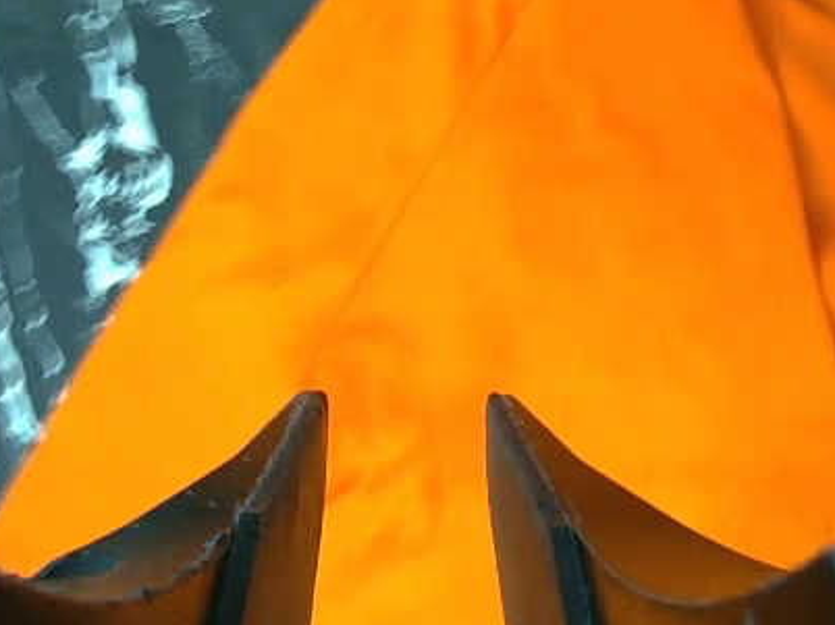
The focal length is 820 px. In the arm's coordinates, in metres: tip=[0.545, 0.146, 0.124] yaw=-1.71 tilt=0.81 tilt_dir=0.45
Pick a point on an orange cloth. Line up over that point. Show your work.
Orange cloth: at (572, 171)
Going straight down, the gripper lands at: (598, 294)
Gap right in the picture ≈ -0.009 m
Gap up in the picture ≈ 0.036 m
Picture right, in the arm's axes = (cos(yaw), sin(yaw)) = (cos(-1.71), sin(-1.71)) = (-0.139, -0.990)
Picture up, in the arm's axes = (-sin(yaw), cos(yaw)) = (0.990, -0.139)
Move = gap right × picture right + gap up × picture up = -0.009 × (-0.139, -0.990) + 0.036 × (0.990, -0.139) = (0.037, 0.004) m
New position = tip + move = (0.545, 0.146) + (0.037, 0.004) = (0.582, 0.150) m
Distance to move = √(0.037² + 0.004²) = 0.037 m
Already lined up (within 0.02 m)? 0.037 ≥ 0.02, so no
